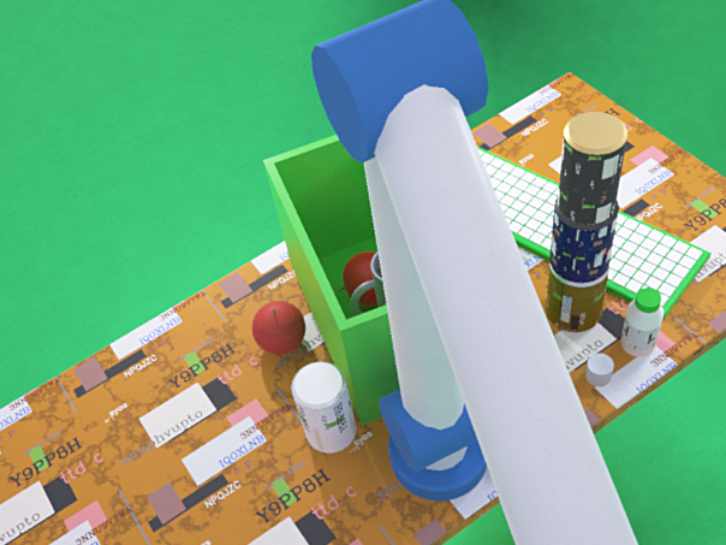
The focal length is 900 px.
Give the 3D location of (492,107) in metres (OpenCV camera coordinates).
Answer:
(0.340, -0.435, 2.406)

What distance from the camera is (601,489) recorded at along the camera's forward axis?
559 mm

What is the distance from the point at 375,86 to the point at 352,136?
0.175 feet

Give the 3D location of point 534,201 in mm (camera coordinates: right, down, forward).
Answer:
(256, -106, 1367)

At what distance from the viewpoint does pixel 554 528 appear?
1.800ft

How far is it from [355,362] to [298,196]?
0.290m

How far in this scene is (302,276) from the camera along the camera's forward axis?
48.90 inches

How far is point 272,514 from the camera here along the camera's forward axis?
3.672 ft

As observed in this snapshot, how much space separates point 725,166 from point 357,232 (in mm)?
1224

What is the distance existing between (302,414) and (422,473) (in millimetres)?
161

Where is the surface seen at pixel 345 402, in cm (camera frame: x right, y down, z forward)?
(-2.1, 15.7, 109.6)

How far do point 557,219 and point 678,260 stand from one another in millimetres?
279

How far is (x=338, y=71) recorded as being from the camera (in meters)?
0.637

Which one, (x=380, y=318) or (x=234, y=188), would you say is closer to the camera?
(x=380, y=318)

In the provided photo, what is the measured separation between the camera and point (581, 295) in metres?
1.167

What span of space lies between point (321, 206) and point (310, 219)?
0.088 ft

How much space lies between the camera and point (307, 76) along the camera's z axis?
2.569 meters

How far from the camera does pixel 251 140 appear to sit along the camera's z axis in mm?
2431

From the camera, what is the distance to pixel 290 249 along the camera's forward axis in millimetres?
1280
